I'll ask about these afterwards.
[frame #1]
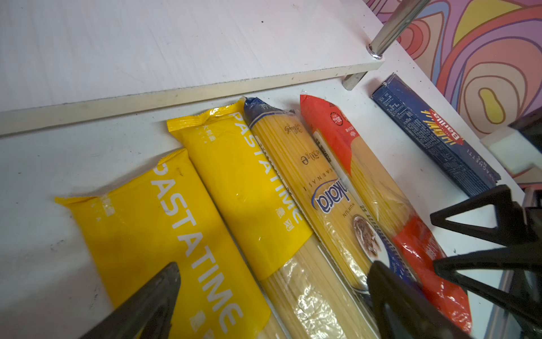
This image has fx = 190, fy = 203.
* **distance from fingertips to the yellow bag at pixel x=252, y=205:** 0.079 m
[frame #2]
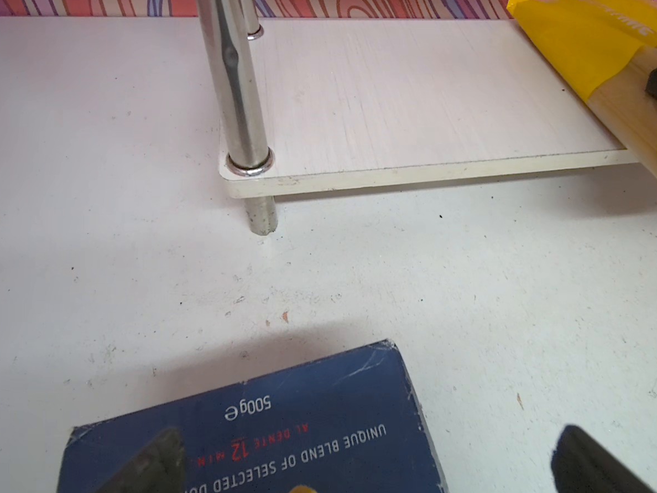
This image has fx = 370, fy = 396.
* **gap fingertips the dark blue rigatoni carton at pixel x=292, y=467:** 0.070 m
